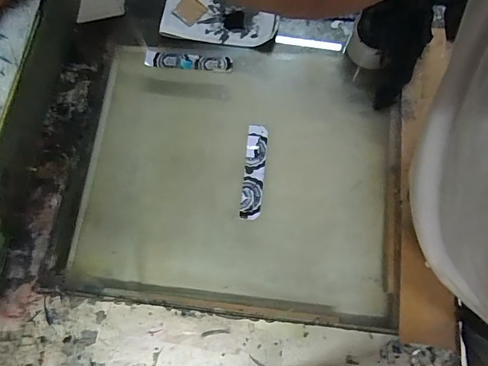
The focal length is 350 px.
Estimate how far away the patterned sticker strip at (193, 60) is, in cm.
64.4
